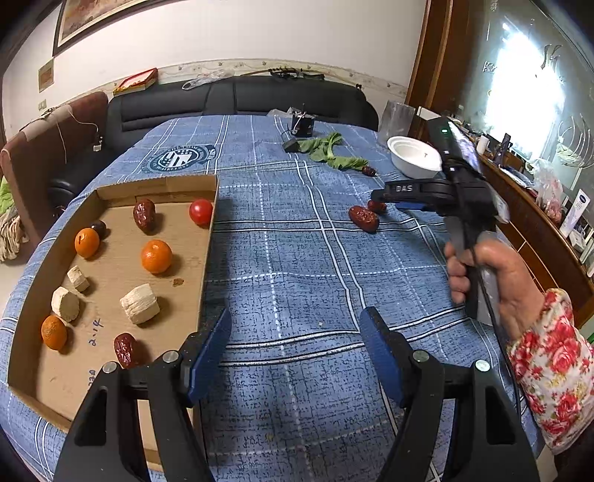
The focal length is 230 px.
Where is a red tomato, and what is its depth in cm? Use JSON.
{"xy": [201, 212], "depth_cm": 23.9}
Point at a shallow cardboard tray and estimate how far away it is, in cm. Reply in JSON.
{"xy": [115, 267], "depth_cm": 18.7}
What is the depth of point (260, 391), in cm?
14.0
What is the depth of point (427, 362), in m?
0.065
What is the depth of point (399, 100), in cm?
130.4
